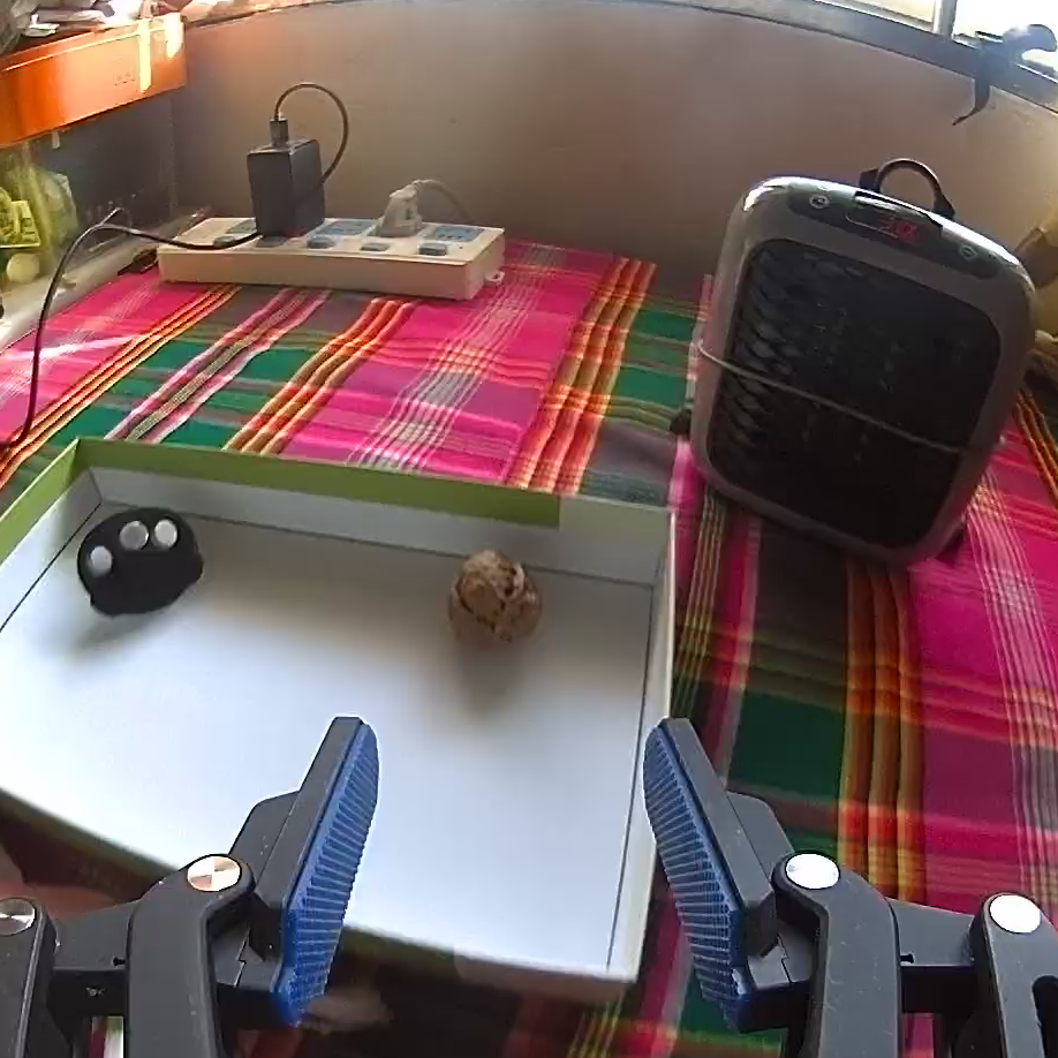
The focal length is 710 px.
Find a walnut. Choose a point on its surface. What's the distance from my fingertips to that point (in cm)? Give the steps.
Where the fingertips would meet: pixel (510, 753), depth ≈ 12.9 cm
Walnut: pixel (493, 609), depth ≈ 21.1 cm
Forward = object depth − fingertip depth = 21.1 − 12.9 = 8.2 cm
Right of the fingertips ≈ -0.4 cm
Down from the fingertips ≈ -2.1 cm
Straight-line distance = √(forward² + right² + down²) = √(8.2² + (-0.4)² + (-2.1)²) = 8.5 cm
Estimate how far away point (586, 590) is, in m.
0.244
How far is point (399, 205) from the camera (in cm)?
43.1
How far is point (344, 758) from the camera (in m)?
0.104
